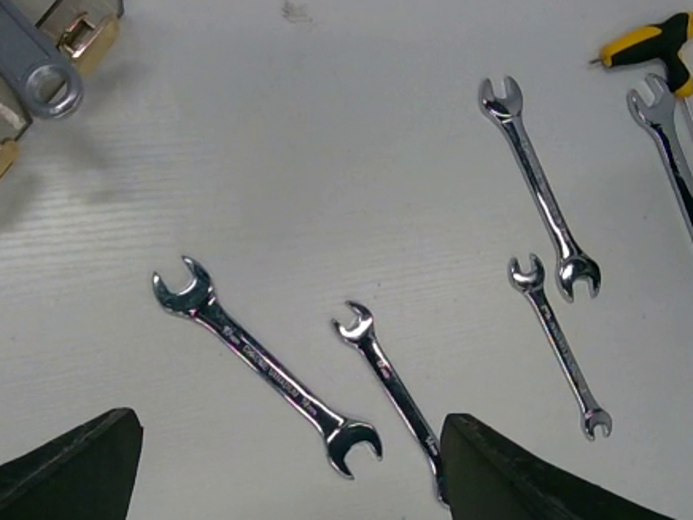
Is the silver ratcheting wrench seen at (42, 77) on the gripper's right or left side?
Answer:
left
Is the open-end wrench seen at (530, 283) on the gripper's right or left side?
Answer:
right
From the tips of the fingers, how far forward along the approach axis is the open-end wrench seen at (530, 283), in centimeters? Digits only.
Answer:
21.0
